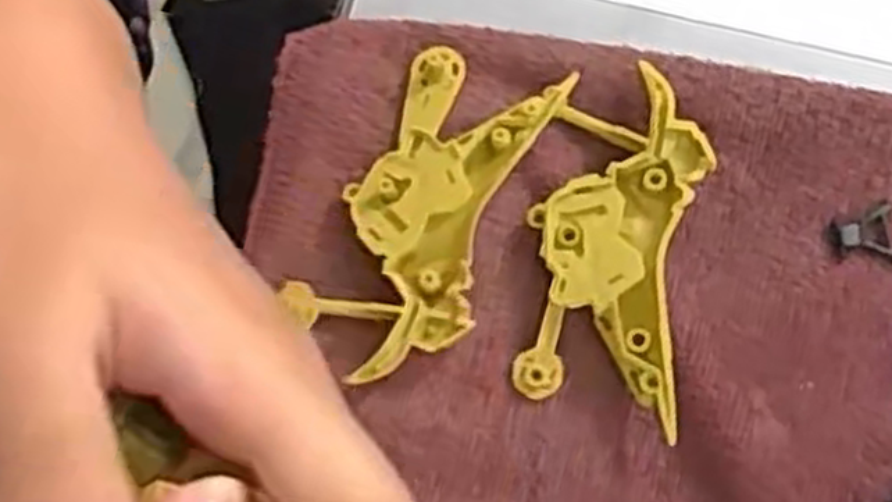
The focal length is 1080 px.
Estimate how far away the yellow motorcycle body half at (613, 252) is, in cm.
31.9
